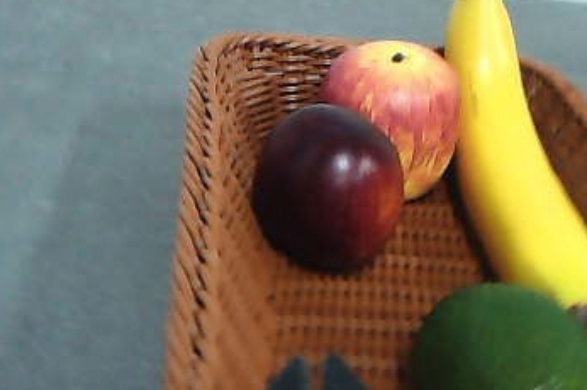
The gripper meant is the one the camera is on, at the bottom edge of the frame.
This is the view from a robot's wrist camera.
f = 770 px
Relative to the end effector, the banana falls on the right.
The approach-axis offset between the TCP and the red-yellow apple at 399,83 is 9 in.
To line up with the red-yellow apple at 399,83, the gripper must shift right.
Projected onto the approach axis, the distance from the fingertips to the banana comes to 7 in.
